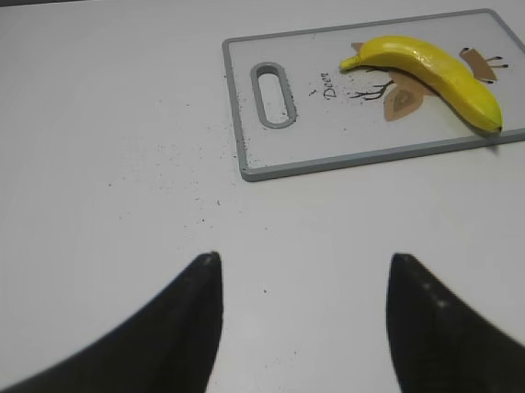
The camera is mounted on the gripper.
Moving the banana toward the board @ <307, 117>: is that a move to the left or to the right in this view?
left
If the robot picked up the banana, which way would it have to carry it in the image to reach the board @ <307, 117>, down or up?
down
